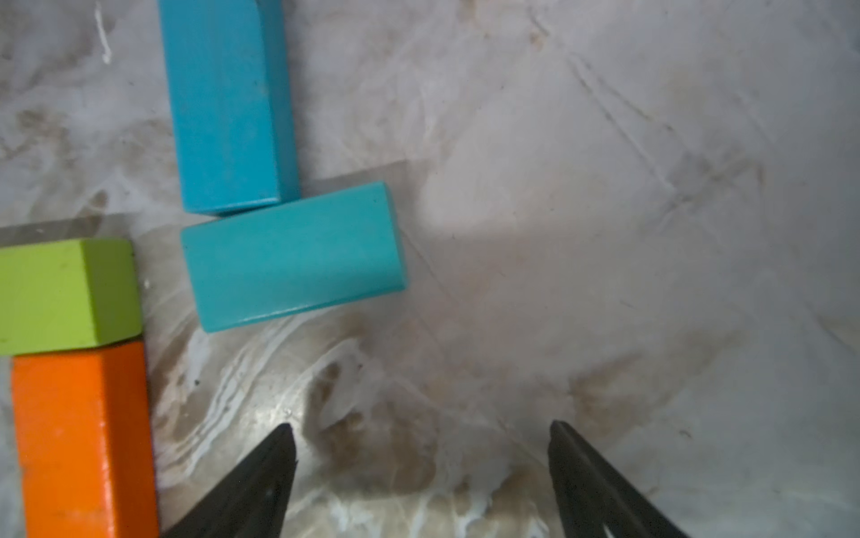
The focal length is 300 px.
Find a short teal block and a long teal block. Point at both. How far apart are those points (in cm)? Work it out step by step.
Short teal block: at (287, 257), depth ~ 8.5 cm
Long teal block: at (228, 101), depth ~ 8.3 cm
Gap in the image plane ~ 4.3 cm
Depth gap = 8.5 - 8.3 = 0.2 cm
Distance = sqrt(gap in the image plane**2 + depth gap**2) = sqrt(4.3**2 + 0.2**2) = 4.3 cm
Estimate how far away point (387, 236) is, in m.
0.08
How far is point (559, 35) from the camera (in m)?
0.09
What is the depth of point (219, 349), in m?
0.10
